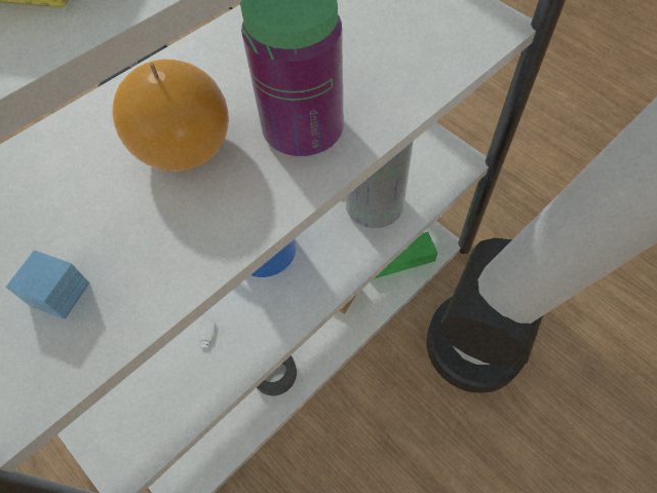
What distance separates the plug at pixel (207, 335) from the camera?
Approx. 20.4 inches.
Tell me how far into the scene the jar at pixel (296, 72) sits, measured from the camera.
Approx. 12.6 inches.
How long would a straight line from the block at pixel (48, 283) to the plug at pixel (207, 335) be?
Approx. 8.4 inches.
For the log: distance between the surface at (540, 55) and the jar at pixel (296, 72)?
Approx. 10.5 inches.
